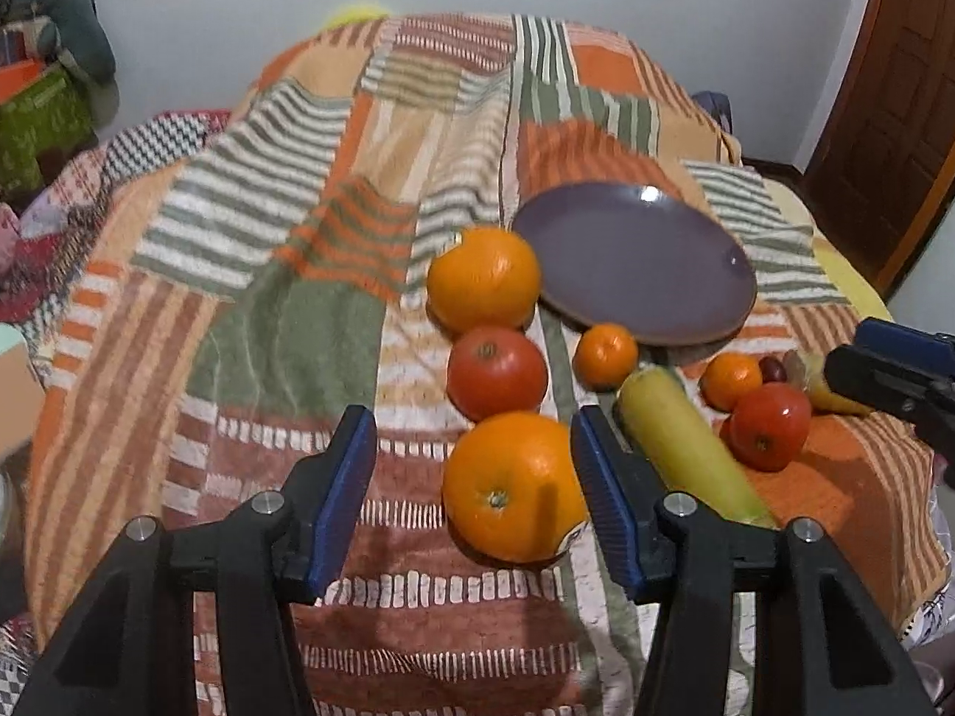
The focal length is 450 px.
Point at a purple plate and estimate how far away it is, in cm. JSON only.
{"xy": [636, 260], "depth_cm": 33.2}
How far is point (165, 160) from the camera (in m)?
0.68
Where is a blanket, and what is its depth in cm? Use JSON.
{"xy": [297, 326], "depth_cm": 24.7}
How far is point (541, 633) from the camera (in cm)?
14.0
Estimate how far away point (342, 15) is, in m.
1.14
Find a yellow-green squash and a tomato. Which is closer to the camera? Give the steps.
Yellow-green squash: pixel (687, 448), depth ≈ 18.5 cm
Tomato: pixel (496, 372), depth ≈ 20.8 cm
Comparison: 18.5 < 20.8
Closer: yellow-green squash
